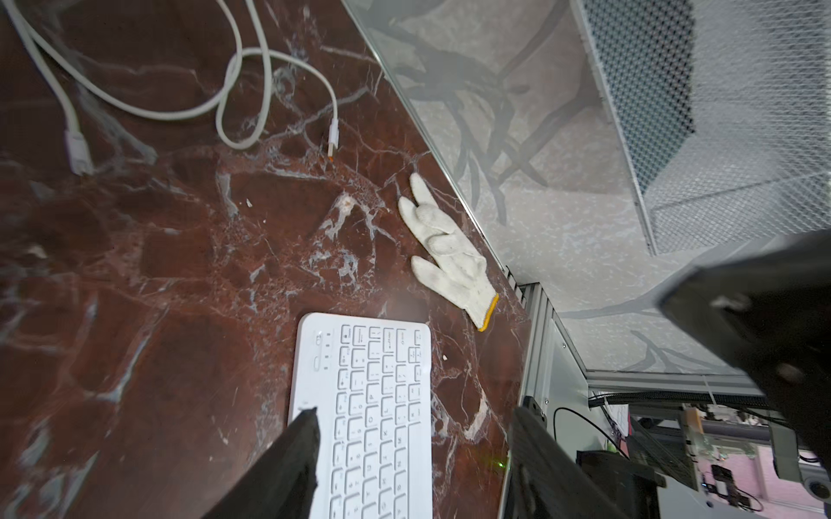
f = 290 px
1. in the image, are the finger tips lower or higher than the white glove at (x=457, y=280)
The finger tips are lower in the image.
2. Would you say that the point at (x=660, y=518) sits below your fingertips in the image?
Yep.
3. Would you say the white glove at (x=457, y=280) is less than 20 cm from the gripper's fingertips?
Nope.
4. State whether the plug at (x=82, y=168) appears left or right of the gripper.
Left, I think.
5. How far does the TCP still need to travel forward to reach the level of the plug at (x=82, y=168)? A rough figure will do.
Something like 10 cm.
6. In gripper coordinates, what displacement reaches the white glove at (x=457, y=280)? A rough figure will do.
Go 6 cm right, 11 cm down and 26 cm forward.
